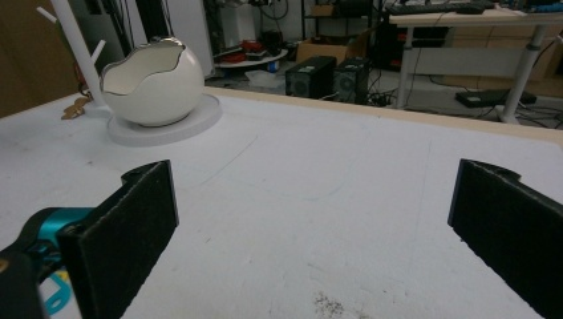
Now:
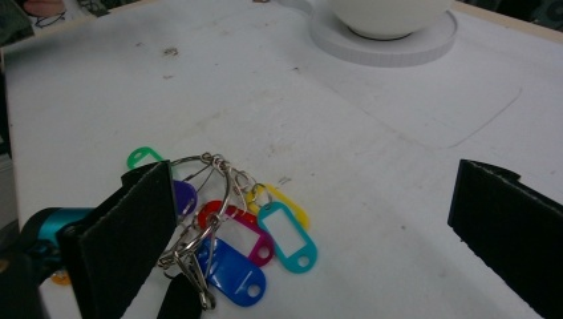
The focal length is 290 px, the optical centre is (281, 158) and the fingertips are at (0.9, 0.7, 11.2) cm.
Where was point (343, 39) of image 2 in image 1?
[132, 132]
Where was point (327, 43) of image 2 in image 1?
[119, 138]
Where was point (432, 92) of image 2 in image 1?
[198, 152]
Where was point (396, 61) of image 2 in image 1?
[174, 138]
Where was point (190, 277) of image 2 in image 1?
out of view
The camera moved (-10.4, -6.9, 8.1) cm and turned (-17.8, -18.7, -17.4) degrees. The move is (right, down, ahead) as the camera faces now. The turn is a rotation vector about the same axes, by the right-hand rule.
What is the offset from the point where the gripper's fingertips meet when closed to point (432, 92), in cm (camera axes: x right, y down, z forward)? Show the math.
Same point in image 1: (198, 152)
Lens distortion: small
Corrected for the turn = (198, 152) rotated by (17.8, 18.7, 17.4) degrees = (312, 49)
Parallax in x = 312 − 432 = -120 px
Pixels from centre = 312 − 281 = 31 px
Depth = (focal length × move right − pixels from centre × move ahead) ÷ parallax = (290 × (-10.4) − 31 × 8.1) ÷ (-120) = (-3016 − 251.1) ÷ (-120) = -3267.1 ÷ (-120) = 27.2 cm
Right of the camera ≈ 14.3 cm
Down from the camera ≈ -6.3 cm
Offset = (right, down, depth) − fingertips = (14.3, -6.3, 27.2) − (0.9, 0.7, 11.2) = (13.4, -7.0, 16.0) cm
Would the fingertips close on that exact spot? no
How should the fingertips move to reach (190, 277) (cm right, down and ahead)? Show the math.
Same point in image 1: out of view, so can't triangulate
Estimated depth ≈ 15.7 cm
Right of the camera = (x − centre x) × depth ÷ focal length = (190 − 281) × 15.7 ÷ 290 = -4.9 cm
Down from the camera = (y − centre y) × depth ÷ focal length = (277 − 158) × 15.7 ÷ 290 = 6.4 cm
Offset = (right, down, depth) − fingertips = (-4.9, 6.4, 15.7) − (0.9, 0.7, 11.2) = (-5.8, 5.7, 4.5) cm
Would the fingertips close on that exact spot? no
